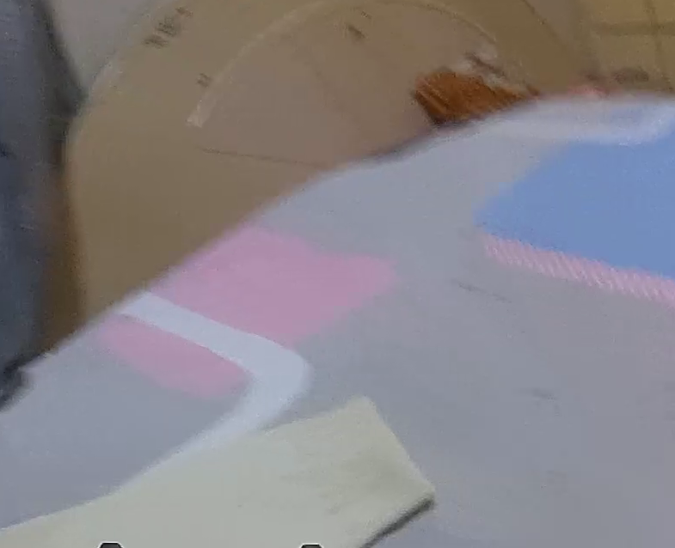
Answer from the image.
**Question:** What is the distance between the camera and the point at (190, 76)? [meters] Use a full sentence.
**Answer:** The camera sees the point at (190, 76) at a depth of 1.322 m.

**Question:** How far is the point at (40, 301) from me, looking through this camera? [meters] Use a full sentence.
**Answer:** The point at (40, 301) appears at a camera distance of 1.101 m.

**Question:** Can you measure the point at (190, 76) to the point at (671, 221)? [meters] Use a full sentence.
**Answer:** The Euclidean distance from the point at (190, 76) to the point at (671, 221) measures 1.194 m.

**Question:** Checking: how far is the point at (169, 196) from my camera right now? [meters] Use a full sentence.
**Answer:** Along the camera's viewing axis, the point at (169, 196) is 1.328 m out.

